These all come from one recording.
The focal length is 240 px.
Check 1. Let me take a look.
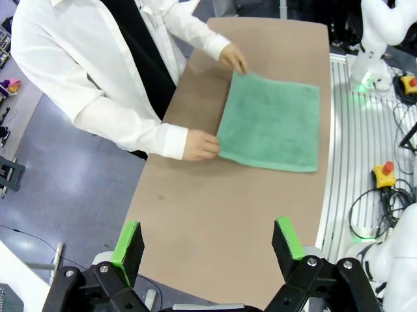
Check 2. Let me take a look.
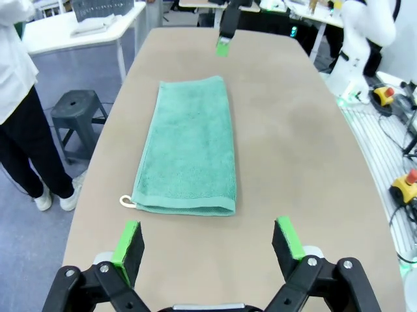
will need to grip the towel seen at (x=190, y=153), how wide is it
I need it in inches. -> approx. 6.8 inches
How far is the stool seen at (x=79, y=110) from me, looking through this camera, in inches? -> approx. 47.3 inches
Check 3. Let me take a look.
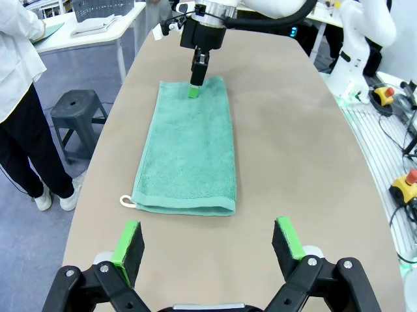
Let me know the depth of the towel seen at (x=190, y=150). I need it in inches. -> approx. 17.8 inches
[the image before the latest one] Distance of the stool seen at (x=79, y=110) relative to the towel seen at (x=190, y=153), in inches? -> approx. 42.0 inches
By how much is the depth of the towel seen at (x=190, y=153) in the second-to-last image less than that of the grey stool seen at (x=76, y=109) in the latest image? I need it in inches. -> 29.7 inches
